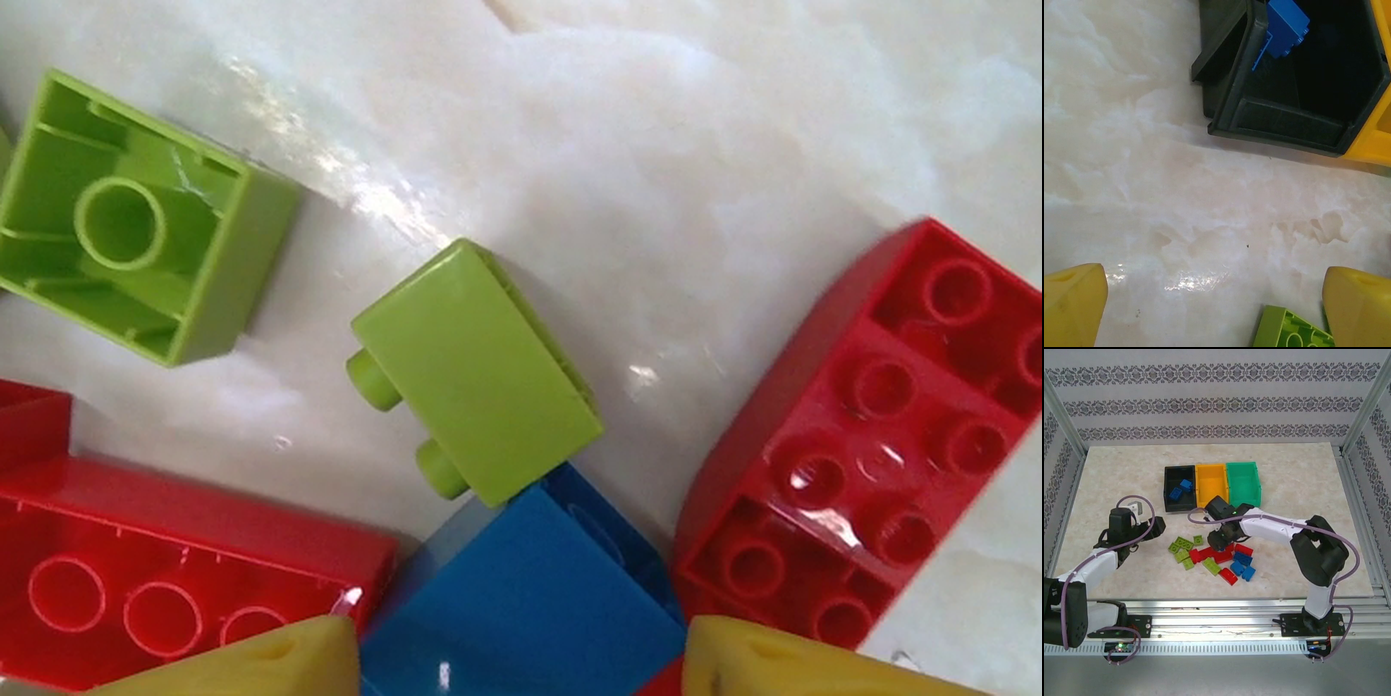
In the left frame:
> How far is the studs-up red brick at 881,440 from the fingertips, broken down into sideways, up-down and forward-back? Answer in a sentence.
Getting the fingertips onto the studs-up red brick at 881,440 requires moving 5.3 cm to the right, 2.3 cm up and 1.7 cm forward.
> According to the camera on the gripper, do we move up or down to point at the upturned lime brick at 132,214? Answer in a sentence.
Judging by the wrist camera, the tool tip reaches alignment with the upturned lime brick at 132,214 by moving up.
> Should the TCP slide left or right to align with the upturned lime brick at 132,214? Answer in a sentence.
Compared with the jaws, the upturned lime brick at 132,214 is off to the left.
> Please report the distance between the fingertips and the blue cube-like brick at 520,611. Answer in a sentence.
The straight-line distance between the gripper tips and the blue cube-like brick at 520,611 is 0.6 cm.
